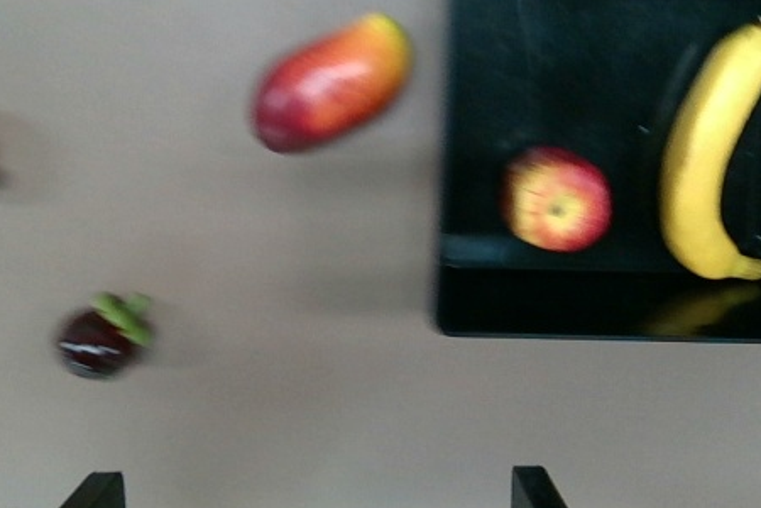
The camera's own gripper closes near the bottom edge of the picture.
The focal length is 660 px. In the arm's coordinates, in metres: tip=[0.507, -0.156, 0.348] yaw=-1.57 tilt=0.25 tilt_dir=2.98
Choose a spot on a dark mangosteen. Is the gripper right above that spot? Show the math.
Dark mangosteen: pixel (104, 337)
Where the gripper would land: (368, 165)
Gap right in the image ~ -0.202 m
Gap up in the image ~ -0.121 m
Image right, in the arm's axes = (cos(yaw), sin(yaw)) = (cos(-1.57), sin(-1.57)) = (0.001, -1.000)
Image up, in the arm's axes = (-sin(yaw), cos(yaw)) = (1.000, 0.001)
Move = gap right * image right + gap up * image up = -0.202 * (0.001, -1.000) + (-0.121) * (1.000, 0.001) = (-0.121, 0.202) m
Goal = tip + move = (0.507, -0.156) + (-0.121, 0.202) = (0.386, 0.046) m
Length of the move = sqrt((-0.121)**2 + 0.202**2) = 0.235 m
Lined up (within 0.02 m)? 0.235 >= 0.02, so no
